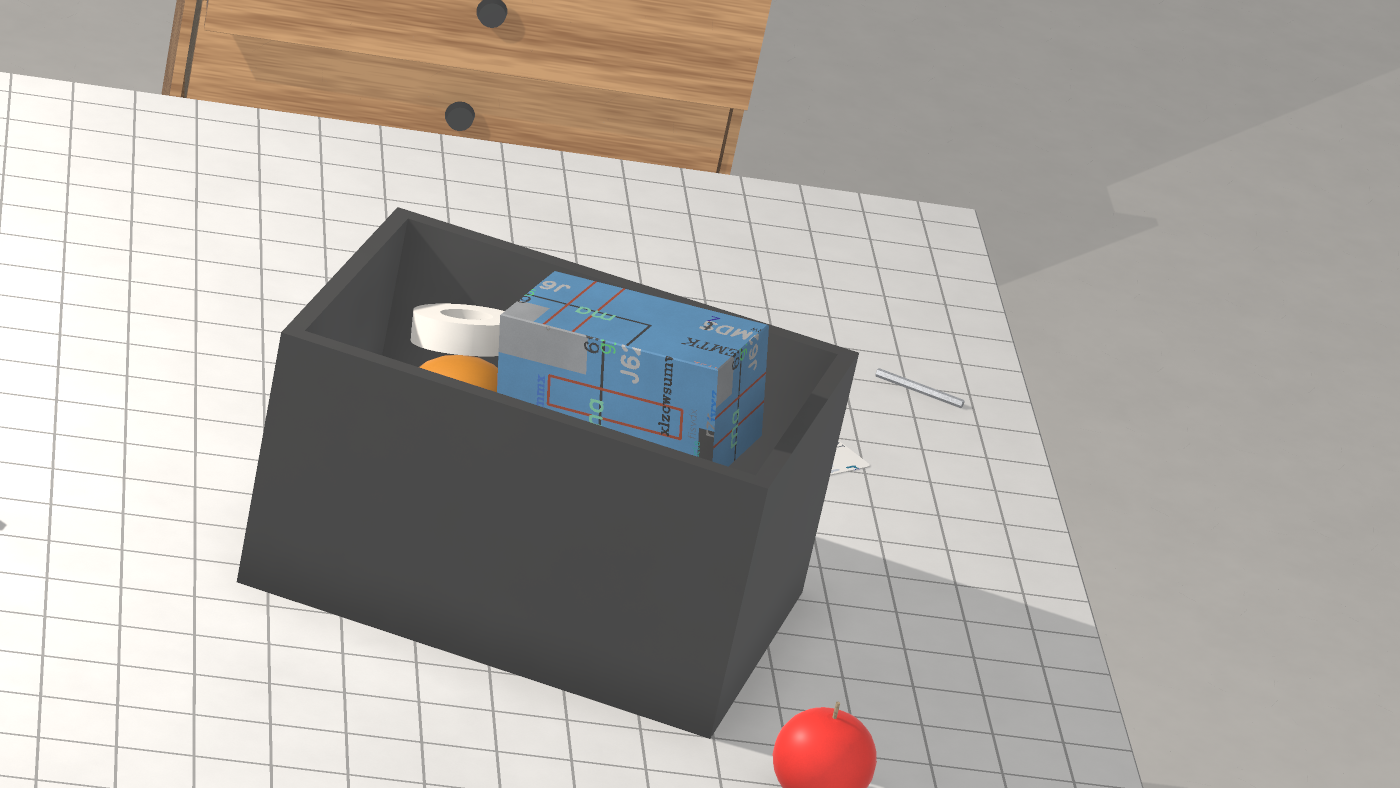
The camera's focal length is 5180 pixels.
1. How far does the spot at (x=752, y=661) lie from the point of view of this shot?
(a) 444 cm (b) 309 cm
b
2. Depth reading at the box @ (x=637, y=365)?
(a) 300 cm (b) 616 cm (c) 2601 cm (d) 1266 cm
a
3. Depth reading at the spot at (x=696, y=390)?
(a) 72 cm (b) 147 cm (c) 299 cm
c
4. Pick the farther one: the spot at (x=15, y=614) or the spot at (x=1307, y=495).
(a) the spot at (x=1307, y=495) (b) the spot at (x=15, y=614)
a
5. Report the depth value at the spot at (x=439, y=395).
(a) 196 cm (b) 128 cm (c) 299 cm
c
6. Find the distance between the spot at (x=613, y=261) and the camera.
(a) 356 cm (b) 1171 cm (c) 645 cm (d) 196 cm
a
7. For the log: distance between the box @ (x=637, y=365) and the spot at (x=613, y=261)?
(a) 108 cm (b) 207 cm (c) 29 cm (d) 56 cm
d
